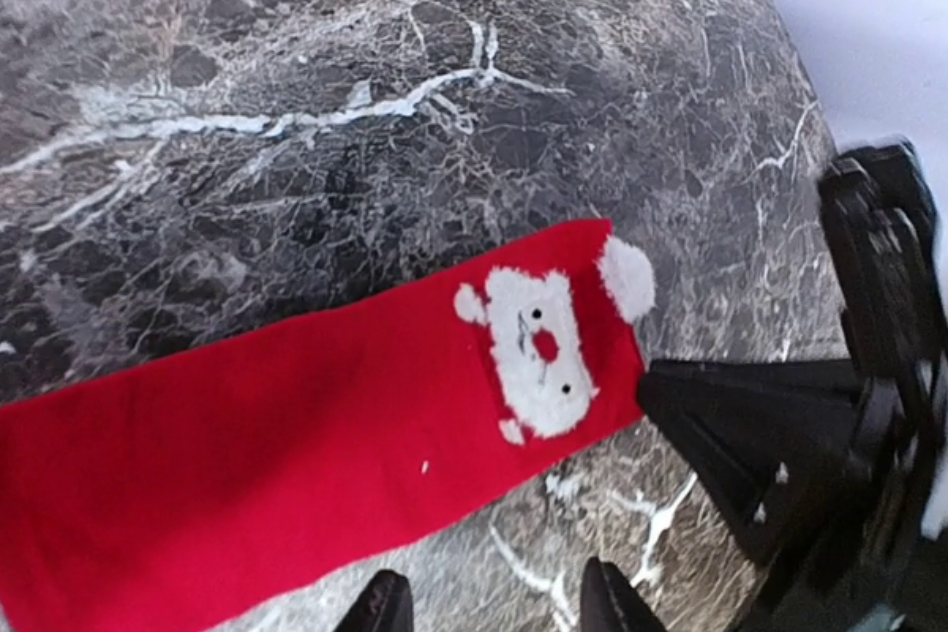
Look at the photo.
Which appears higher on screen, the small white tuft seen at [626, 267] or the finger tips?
the small white tuft seen at [626, 267]

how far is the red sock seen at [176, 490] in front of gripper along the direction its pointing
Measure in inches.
1.3 in

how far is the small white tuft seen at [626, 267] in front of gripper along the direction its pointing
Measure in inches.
6.1 in

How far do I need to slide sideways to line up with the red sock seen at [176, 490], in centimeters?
8.6 cm left

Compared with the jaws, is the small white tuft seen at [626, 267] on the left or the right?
right

